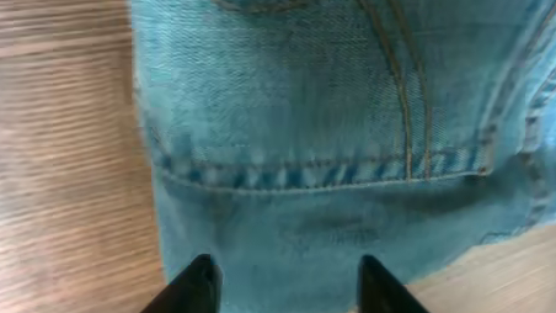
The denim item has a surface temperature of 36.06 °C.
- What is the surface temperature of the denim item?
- 36.06 °C
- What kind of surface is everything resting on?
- A brown wood-grain surface
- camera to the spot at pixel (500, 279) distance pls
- 317 mm.
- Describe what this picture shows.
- A close, blurry view shows blue denim fabric with visible stitching lying on a wood-grain surface, with two dark gripper fingertips at the bottom edge.
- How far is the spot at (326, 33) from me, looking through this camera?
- 136 mm.
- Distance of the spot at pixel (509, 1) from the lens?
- 158 mm.
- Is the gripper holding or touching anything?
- The gripper's dark fingers are open over the blue denim and don't appear to be holding anything.
